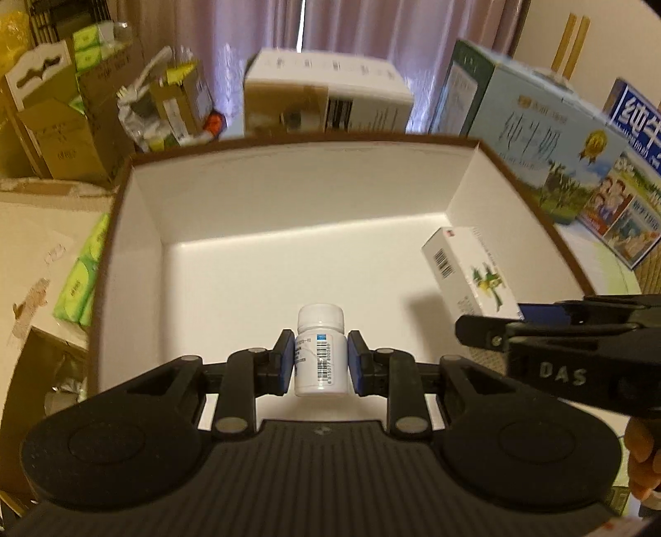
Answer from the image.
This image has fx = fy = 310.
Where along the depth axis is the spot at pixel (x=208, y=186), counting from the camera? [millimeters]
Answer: 250 millimeters
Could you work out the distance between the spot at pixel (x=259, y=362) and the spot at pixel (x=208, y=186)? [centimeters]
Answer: 19.3 centimeters
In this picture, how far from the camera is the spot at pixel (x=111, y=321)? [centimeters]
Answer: 14.5 centimeters
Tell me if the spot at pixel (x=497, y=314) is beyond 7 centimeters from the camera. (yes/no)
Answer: yes
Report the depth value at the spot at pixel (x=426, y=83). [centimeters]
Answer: 108.9 centimeters
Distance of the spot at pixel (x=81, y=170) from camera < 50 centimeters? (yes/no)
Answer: no
